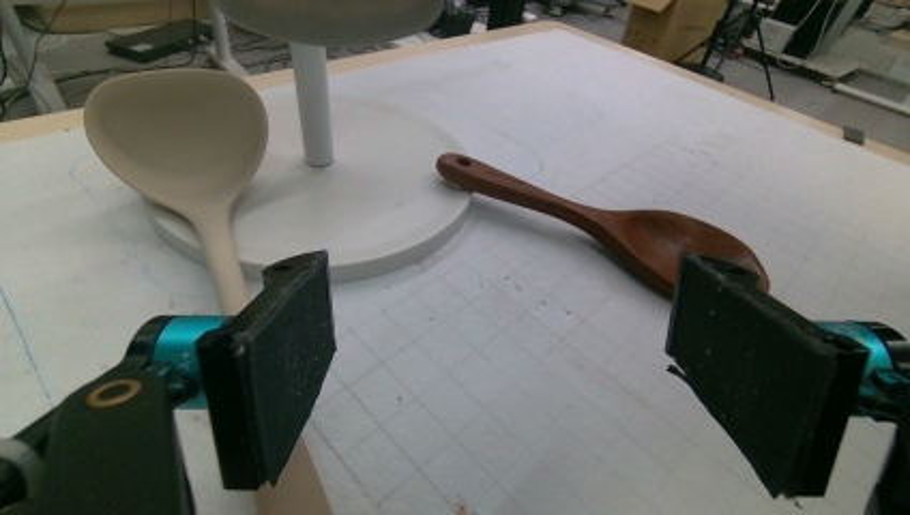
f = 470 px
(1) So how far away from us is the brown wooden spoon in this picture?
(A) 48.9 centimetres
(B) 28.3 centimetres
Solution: (B)
